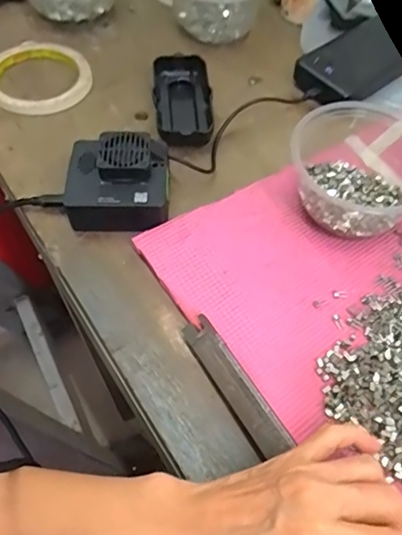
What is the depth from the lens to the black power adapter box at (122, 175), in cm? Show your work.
Edge pixels: (65, 181), (169, 181)
Physical span across the line of sight ≈ 8.4 cm
Span in the image = 169 − 65 = 104 px
Focal length ≈ 500 px
Depth = focal length × physical span / span in the image = 500 × 8.4 / 104 = 40.4 cm
